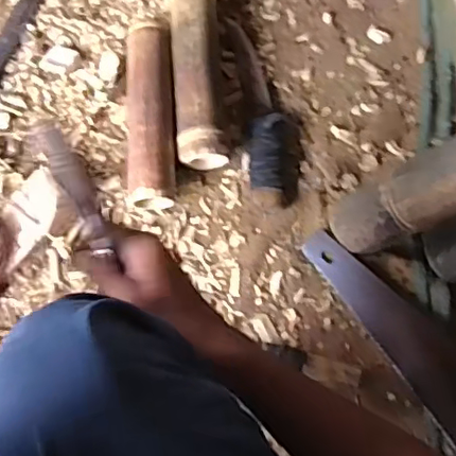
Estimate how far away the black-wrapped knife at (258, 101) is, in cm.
82.0
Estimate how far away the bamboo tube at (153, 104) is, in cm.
80.6
